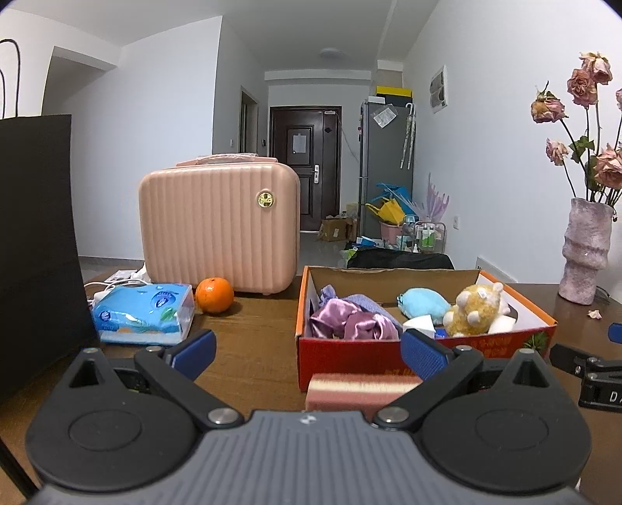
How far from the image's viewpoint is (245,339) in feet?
1.259

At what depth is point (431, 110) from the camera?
2116 millimetres

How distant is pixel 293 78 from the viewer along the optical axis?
12.806 ft

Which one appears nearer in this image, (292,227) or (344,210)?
(292,227)

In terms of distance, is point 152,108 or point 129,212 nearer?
point 152,108

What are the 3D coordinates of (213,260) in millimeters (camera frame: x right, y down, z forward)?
(-170, 1, 495)

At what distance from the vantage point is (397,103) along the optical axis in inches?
105.19

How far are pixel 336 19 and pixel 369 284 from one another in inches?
120.71

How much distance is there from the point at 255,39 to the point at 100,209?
2733mm

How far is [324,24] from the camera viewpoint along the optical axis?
236.3 centimetres

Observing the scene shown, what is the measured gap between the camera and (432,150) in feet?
7.209

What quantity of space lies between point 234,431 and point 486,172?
1.667 m

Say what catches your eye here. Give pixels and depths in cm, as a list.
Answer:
- red cardboard box [350, 356]: 26.3 cm
- pink-and-cream sponge block [360, 390]: 19.3 cm

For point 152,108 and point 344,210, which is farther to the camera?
point 344,210

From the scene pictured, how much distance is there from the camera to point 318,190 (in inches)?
184.74

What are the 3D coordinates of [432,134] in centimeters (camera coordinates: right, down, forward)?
(104.2, -106.4, 214.2)

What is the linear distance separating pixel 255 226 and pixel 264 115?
14.136 feet

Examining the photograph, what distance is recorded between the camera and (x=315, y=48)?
9.952 feet
